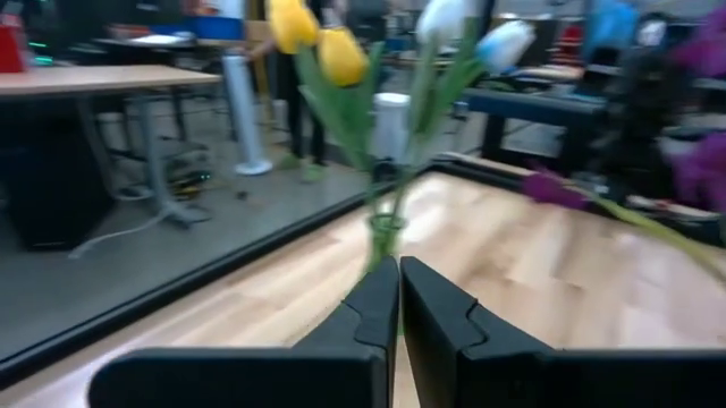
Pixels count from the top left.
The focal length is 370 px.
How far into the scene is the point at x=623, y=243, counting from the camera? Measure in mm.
576 mm
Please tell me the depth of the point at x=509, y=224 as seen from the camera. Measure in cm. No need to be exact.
61 cm
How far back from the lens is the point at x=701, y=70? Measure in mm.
450 mm
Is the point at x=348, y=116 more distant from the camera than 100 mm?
yes
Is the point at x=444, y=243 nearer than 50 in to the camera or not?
yes
